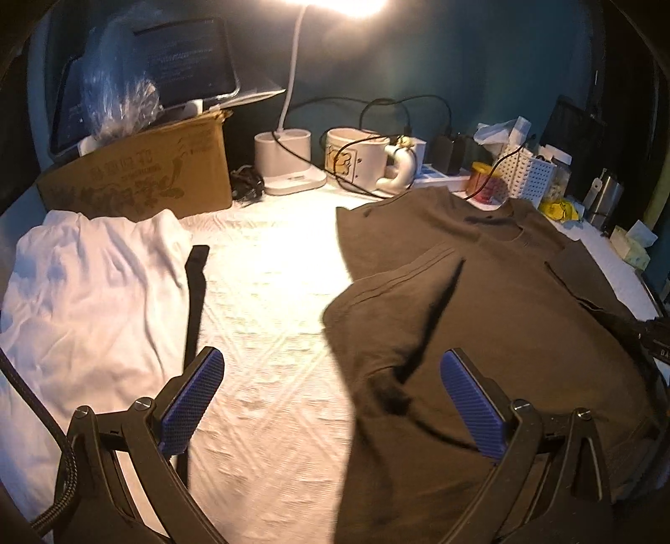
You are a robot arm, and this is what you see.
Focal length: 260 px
Q: Need to know the nearer one: the surface at (229, 102) or the surface at (325, 406). Return JSON.
A: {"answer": "surface at (325, 406)"}
Q: Give me the range from the camera to the surface at (471, 149). Use millimeters. Return JSON.
A: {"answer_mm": 378}
Q: what depth is the surface at (379, 119) at
Use millimeters. Return JSON.
A: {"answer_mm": 360}
Q: How far is the surface at (184, 332) from me, looking through this camera in millimeters? Return JSON.
A: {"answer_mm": 167}
Q: What's the distance to the surface at (442, 119) from the camera position in millimeters? Return JSON.
A: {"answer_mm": 343}
Q: If I drew a straight line from the surface at (442, 119) to the surface at (229, 102), how long would it be in millimeters? Return JSON.
A: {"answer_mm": 330}
